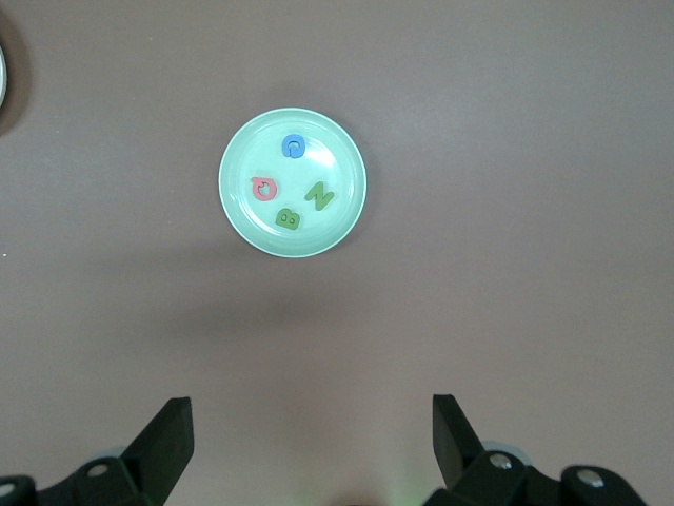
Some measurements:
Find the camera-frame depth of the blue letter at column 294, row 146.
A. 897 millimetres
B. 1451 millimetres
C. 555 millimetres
C.
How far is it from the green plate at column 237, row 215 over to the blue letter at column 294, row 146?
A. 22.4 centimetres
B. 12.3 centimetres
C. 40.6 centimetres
B.
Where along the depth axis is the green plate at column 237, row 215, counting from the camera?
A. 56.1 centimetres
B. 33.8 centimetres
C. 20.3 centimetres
A.
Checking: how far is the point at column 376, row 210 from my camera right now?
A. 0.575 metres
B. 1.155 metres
A.
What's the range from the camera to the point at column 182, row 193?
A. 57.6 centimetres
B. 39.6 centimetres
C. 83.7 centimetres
A.
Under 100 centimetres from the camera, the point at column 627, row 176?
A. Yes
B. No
A.
